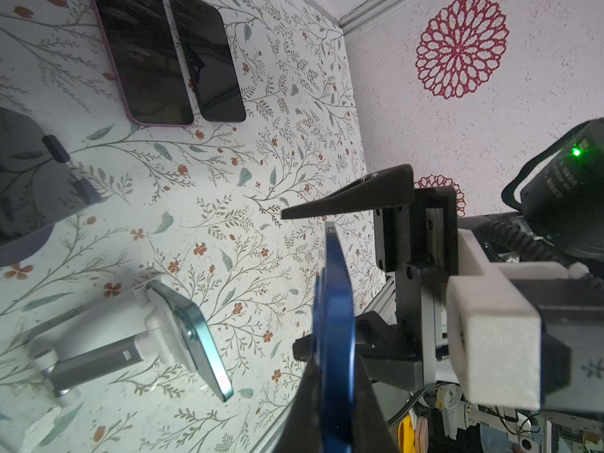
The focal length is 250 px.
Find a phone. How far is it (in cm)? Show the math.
Pixel: (133, 21)
Opposite edges: (114, 69), (176, 52)
Apparent span = √((176 - 114)² + (69 - 52)²) = 64 px
True span ≈ 7.3 cm
Depth = focal length · true span / apparent span = 250 · 7.3 / 64 = 28.5 cm
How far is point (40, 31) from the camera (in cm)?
22.2
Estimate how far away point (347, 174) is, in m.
0.654
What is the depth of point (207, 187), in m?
0.337
